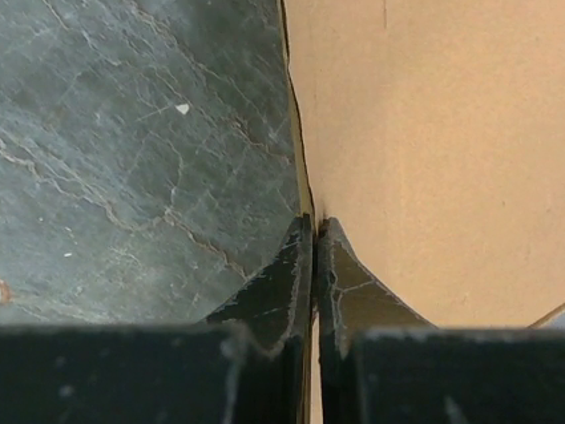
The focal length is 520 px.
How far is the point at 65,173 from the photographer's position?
0.18 meters

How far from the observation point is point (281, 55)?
205mm

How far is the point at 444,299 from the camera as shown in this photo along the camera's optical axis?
0.24m

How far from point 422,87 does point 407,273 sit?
8.1 centimetres

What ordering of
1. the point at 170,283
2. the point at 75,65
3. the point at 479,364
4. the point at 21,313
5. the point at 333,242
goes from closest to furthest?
the point at 479,364, the point at 333,242, the point at 75,65, the point at 21,313, the point at 170,283

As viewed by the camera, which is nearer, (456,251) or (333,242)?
(333,242)

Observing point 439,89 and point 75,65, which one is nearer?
point 75,65

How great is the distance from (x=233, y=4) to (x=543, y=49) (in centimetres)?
13.9

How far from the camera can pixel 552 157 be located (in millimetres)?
247

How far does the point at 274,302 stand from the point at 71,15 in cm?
12.7

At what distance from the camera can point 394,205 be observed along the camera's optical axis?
0.21 m

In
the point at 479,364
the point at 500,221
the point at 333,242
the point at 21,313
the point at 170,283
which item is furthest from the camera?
the point at 500,221

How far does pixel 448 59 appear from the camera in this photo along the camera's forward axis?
0.20 m

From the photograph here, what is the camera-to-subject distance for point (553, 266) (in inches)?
10.93

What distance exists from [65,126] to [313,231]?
9.7 centimetres

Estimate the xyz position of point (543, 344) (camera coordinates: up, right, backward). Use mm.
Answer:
(-9, 17, -34)

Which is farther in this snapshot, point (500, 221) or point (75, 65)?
point (500, 221)

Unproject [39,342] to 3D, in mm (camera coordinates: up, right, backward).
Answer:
(-9, -16, -36)

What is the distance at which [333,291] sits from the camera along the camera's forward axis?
9.3 cm

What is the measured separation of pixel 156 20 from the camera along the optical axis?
178mm

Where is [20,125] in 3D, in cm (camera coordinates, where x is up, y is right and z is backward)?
(2.8, -8.3, -16.9)

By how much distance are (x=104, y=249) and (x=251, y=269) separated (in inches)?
2.57

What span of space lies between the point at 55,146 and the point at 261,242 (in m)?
0.09
